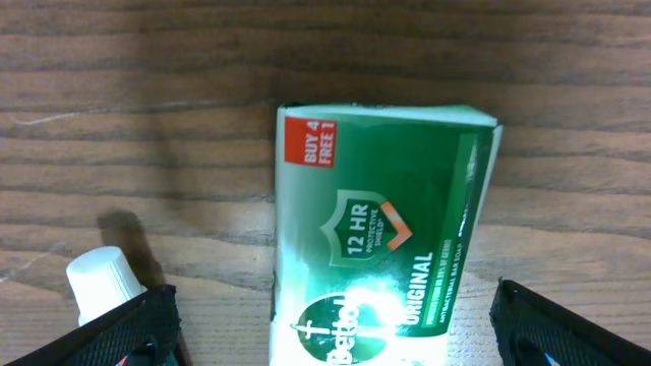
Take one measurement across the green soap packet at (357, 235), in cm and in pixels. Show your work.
Real span ≈ 5.0 cm
Opposite edges: (277, 233), (469, 238)
Span in pixels = √((469 - 277)² + (238 - 233)²) = 192 px
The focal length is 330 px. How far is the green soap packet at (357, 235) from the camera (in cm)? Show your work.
Distance from the camera = focal length × real span / span in pixels = 330 × 5.0 / 192 = 8.6 cm
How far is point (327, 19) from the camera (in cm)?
9.4
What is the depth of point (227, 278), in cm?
12.4
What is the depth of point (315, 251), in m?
0.087
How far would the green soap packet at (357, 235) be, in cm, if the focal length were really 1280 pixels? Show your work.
Distance from the camera = focal length × real span / span in pixels = 1280 × 5.0 / 192 = 33.3 cm
